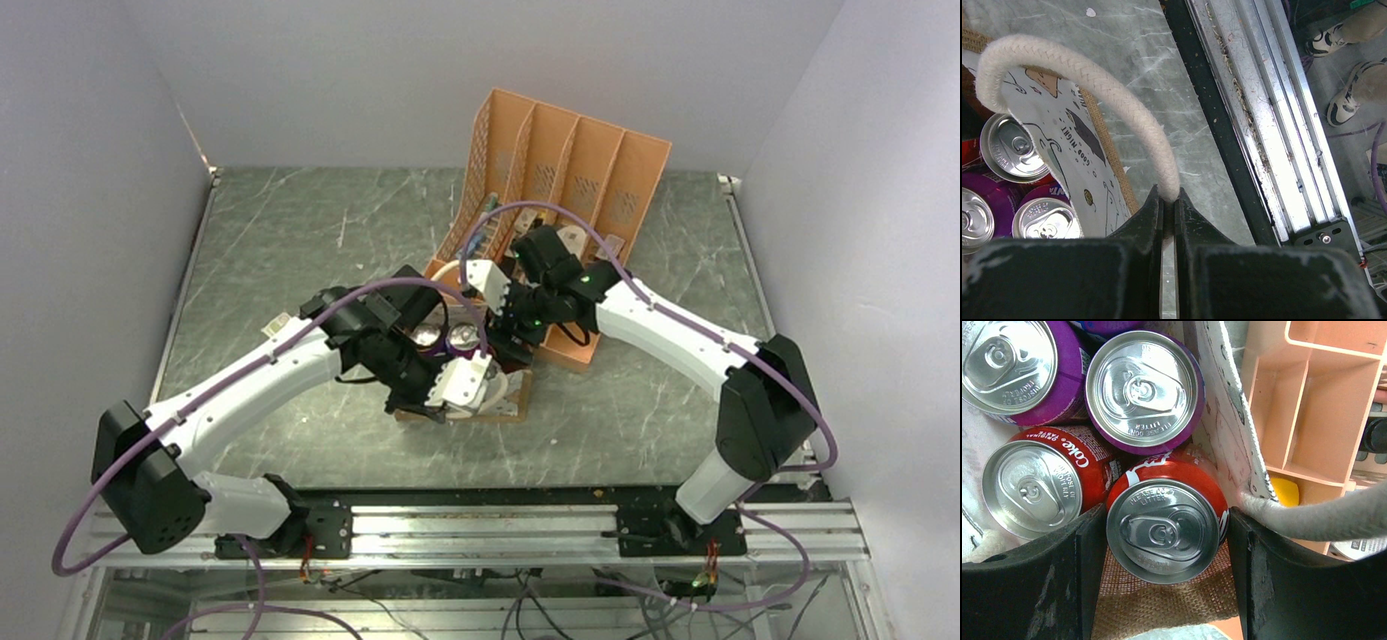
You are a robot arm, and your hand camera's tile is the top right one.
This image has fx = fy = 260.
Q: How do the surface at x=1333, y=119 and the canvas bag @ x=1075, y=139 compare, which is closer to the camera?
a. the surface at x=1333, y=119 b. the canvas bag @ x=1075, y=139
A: b. the canvas bag @ x=1075, y=139
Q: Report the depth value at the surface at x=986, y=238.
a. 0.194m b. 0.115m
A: a. 0.194m
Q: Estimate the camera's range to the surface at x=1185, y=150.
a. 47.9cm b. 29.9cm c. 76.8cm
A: b. 29.9cm
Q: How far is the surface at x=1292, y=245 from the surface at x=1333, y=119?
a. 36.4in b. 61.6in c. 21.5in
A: a. 36.4in
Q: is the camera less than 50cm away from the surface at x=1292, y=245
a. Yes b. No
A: a. Yes
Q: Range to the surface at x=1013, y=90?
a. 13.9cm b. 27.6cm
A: a. 13.9cm
